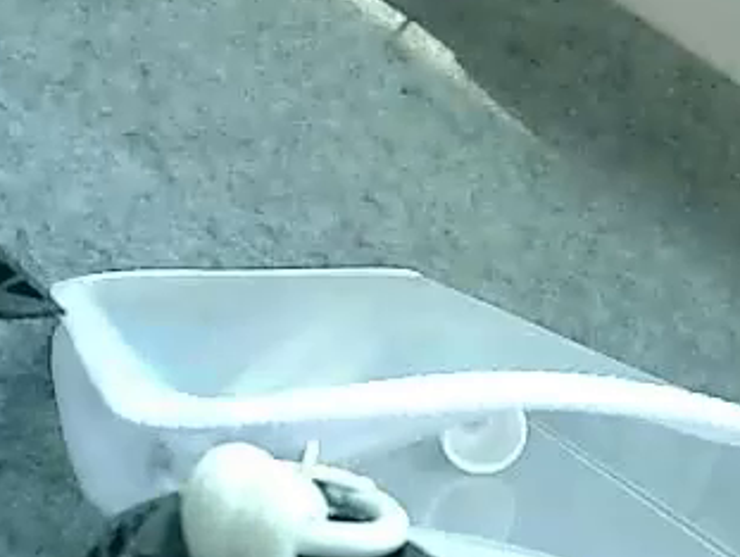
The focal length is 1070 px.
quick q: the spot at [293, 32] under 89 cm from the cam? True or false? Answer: True
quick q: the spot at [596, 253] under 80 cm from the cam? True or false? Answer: True
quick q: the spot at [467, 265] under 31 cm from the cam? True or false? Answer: False
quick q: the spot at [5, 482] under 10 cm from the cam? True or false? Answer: False
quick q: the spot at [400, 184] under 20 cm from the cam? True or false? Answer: False
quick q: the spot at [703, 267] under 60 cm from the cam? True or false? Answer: True
